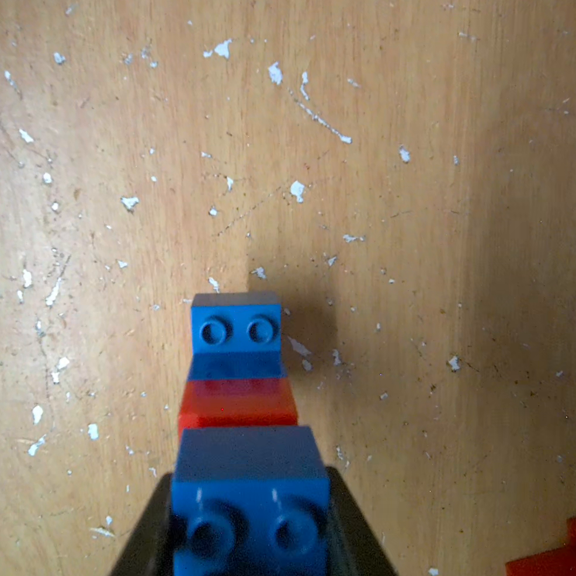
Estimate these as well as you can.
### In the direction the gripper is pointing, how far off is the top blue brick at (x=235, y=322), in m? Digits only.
0.048

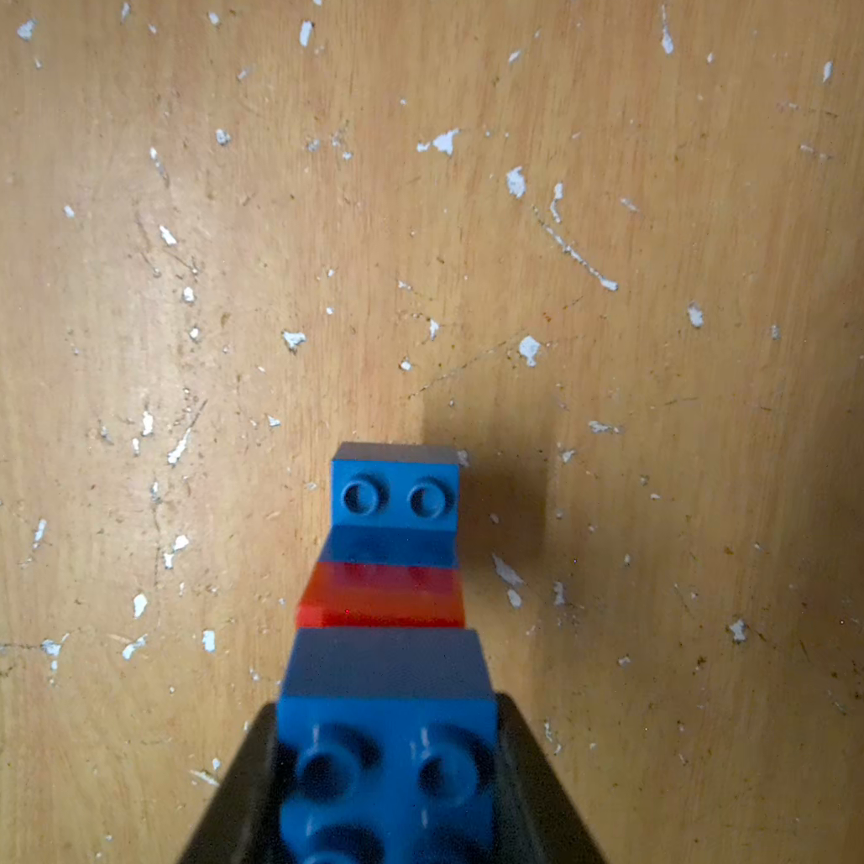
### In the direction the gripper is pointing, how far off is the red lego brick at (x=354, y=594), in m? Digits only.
0.017

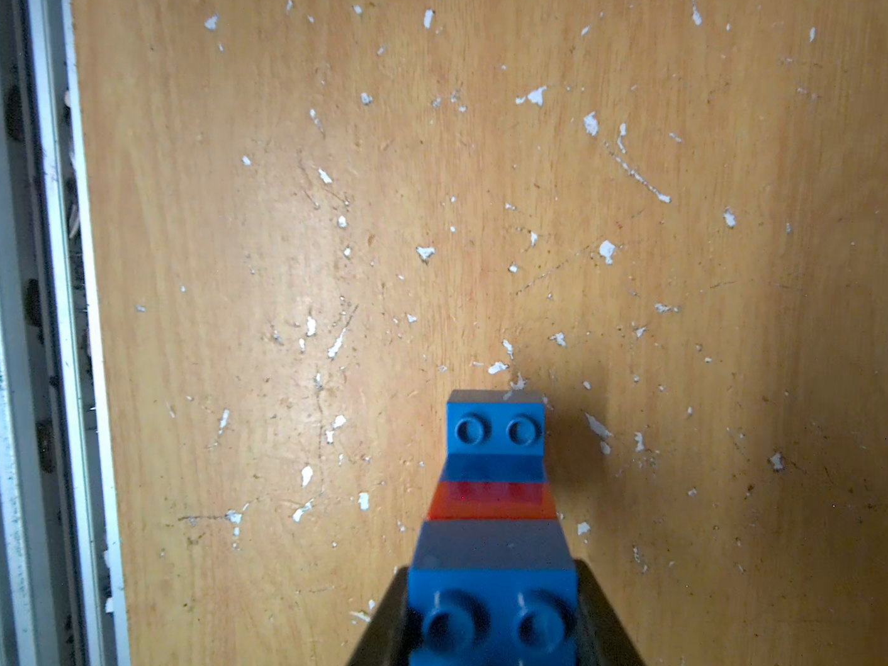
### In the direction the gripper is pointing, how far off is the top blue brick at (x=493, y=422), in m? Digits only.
0.044

